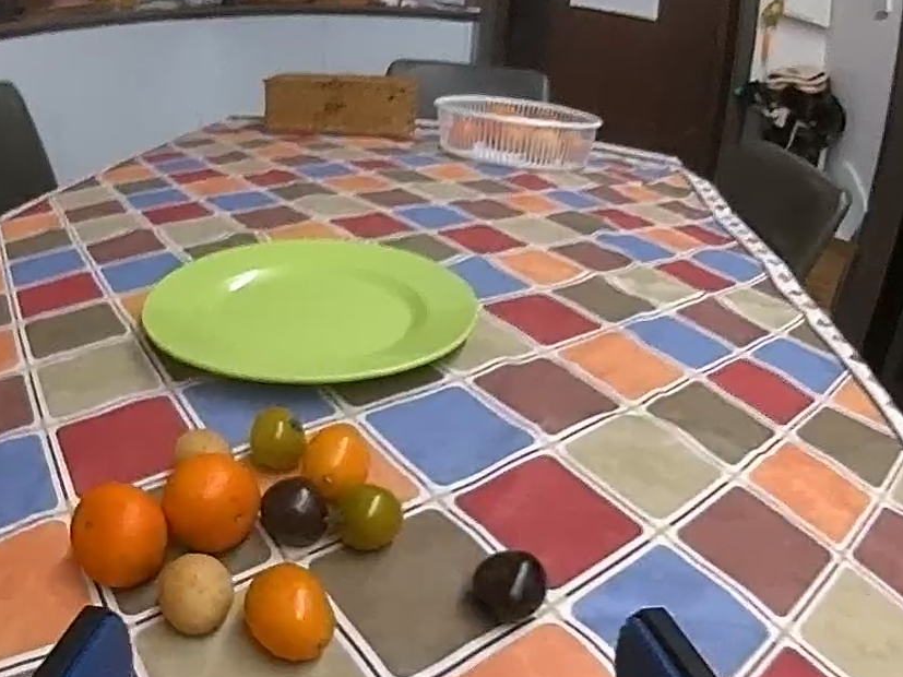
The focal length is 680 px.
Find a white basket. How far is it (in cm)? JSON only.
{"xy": [482, 129], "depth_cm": 91.3}
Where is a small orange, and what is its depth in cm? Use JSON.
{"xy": [118, 523], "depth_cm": 23.7}
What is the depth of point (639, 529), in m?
0.29
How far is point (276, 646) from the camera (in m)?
0.22
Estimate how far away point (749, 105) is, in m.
1.87
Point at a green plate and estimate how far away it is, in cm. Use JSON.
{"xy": [282, 311], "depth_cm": 45.2}
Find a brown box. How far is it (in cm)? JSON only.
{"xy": [299, 98], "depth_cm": 103.0}
